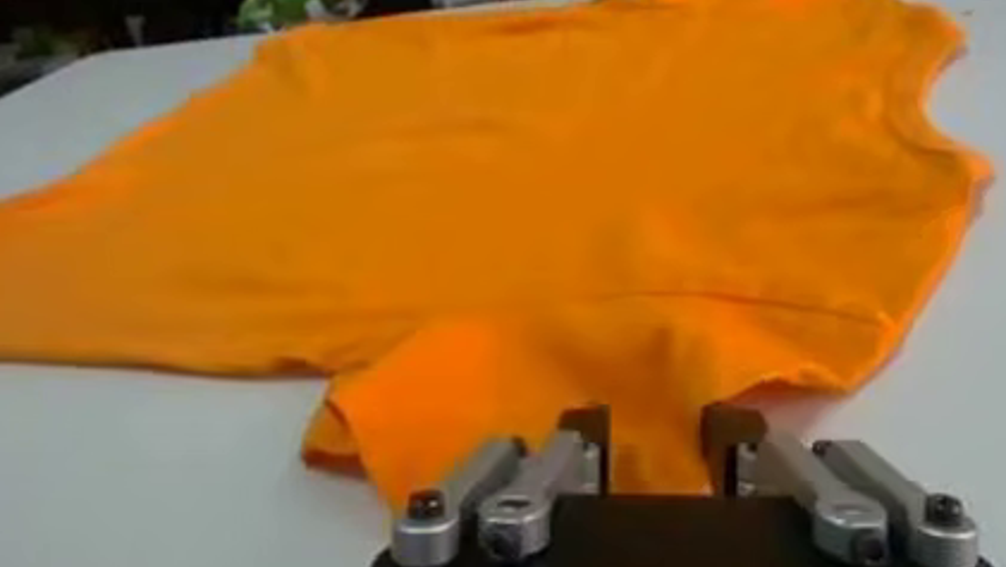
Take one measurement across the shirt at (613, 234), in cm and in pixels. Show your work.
Actual size ≈ 42.8 cm
Edges: (19, 360), (982, 157)
Size in the image = √((982 - 19)² + (360 - 157)²) = 984 px
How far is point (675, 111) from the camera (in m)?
0.443
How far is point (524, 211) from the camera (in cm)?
38.0
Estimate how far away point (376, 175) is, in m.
0.442
